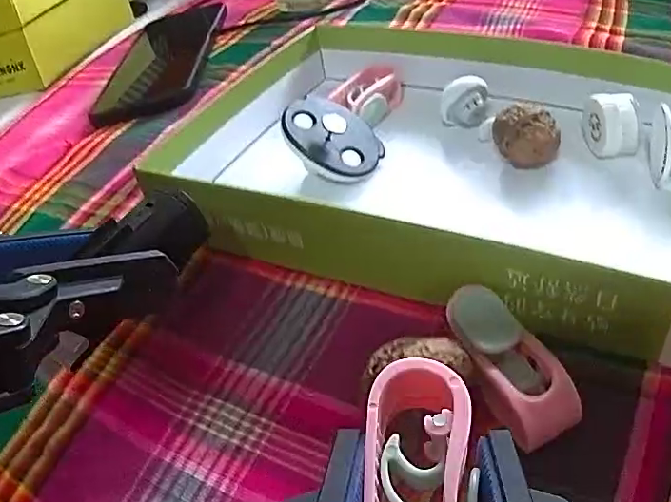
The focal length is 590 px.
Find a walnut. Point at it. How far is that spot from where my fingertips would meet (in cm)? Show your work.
Where the fingertips would meet: pixel (420, 463), depth ≈ 12.9 cm
Walnut: pixel (523, 129), depth ≈ 22.9 cm
Ahead = object depth - fingertip depth = 22.9 - 12.9 = 10.0 cm
Right of the fingertips ≈ 4.3 cm
Down from the fingertips ≈ -10.7 cm
Distance = sqrt(ahead^2 + right^2 + down^2) = sqrt(10.0^2 + 4.3^2 + (-10.7)^2) = 15.3 cm
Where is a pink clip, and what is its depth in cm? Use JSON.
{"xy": [412, 383], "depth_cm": 12.6}
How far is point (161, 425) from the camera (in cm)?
17.6
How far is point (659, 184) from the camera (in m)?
0.22
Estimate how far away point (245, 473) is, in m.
0.16
